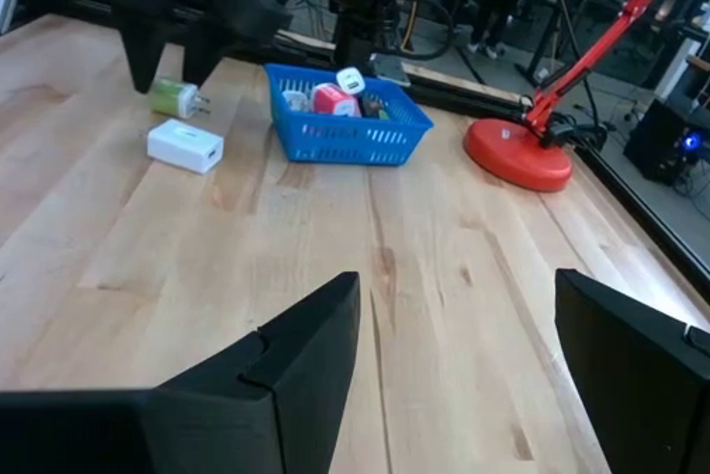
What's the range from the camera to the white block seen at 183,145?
Approximately 36.7 cm.
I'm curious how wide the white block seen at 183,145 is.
Approximately 3.4 cm.
